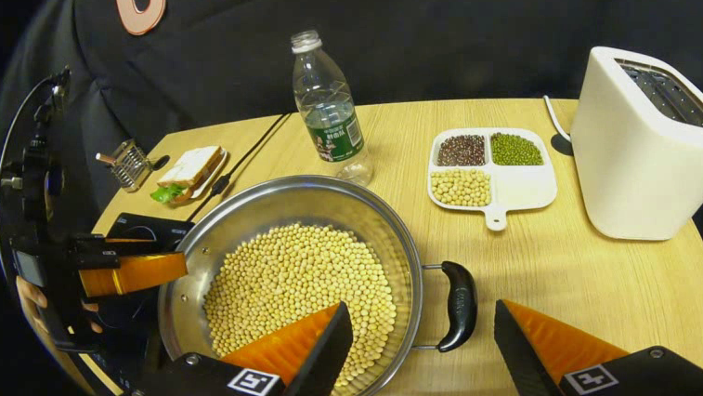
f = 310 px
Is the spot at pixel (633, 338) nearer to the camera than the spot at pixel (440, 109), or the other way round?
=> Closer: the spot at pixel (633, 338)
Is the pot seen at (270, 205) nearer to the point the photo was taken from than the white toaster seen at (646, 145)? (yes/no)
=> no
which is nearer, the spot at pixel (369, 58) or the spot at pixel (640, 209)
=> The spot at pixel (640, 209) sits closer.
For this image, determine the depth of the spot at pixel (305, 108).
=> The spot at pixel (305, 108) sits about 29.6 cm away.
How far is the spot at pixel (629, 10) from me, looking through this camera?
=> It's roughly 24.4 cm from the lens.
